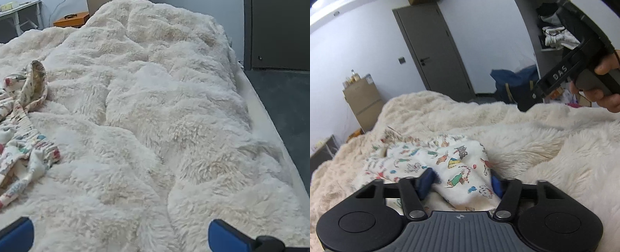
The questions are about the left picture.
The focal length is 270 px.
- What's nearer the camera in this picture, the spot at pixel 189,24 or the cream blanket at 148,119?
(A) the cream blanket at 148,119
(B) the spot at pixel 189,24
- A
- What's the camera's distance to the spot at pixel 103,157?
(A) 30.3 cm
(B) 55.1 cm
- A
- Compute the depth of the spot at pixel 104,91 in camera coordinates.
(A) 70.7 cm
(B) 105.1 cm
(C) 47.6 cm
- C
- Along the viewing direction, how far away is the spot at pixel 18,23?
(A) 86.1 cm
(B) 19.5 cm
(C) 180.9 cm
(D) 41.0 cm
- C
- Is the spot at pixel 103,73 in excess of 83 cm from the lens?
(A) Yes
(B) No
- B
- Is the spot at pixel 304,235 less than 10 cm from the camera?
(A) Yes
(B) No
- B
